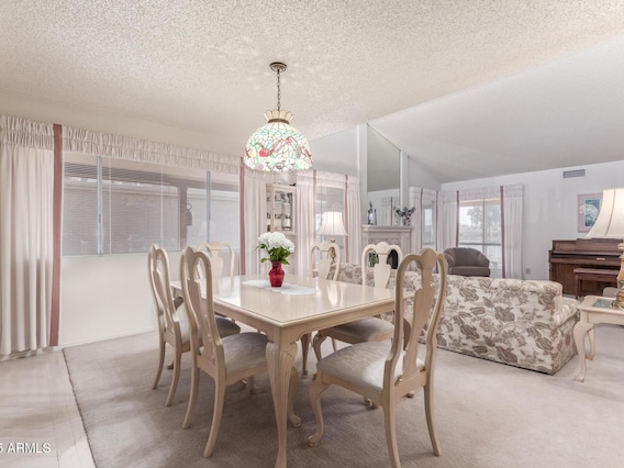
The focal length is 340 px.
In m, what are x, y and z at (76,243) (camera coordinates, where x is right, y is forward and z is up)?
(-2.34, 3.46, -0.09)

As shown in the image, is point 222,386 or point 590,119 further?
point 590,119

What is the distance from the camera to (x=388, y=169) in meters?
6.84

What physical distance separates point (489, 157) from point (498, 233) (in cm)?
169

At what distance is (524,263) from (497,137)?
2697 millimetres

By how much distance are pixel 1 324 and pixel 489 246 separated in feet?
25.5

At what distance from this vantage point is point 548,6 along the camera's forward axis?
1.93 metres

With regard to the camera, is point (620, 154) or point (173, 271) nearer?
point (173, 271)

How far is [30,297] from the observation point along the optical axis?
3.15m

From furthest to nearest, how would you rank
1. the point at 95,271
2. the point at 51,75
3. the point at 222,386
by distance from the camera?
the point at 95,271
the point at 51,75
the point at 222,386

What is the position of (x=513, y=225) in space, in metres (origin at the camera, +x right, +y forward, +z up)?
(4.14, 6.78, 0.17)

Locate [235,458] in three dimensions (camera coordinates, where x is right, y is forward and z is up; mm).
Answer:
(-369, 1660, -1095)

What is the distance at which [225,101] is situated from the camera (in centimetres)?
336

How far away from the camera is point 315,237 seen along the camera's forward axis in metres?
5.28

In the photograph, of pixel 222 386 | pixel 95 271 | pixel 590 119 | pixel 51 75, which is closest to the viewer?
pixel 222 386

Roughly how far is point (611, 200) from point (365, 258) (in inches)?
73.9

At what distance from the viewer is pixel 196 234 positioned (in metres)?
4.22

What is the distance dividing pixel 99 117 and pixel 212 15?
2.22 meters

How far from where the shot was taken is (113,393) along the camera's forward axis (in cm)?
237

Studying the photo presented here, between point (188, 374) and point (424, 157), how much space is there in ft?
20.4

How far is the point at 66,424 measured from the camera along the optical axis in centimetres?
203

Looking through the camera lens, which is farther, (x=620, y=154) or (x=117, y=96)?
(x=620, y=154)

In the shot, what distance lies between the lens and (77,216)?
347 centimetres
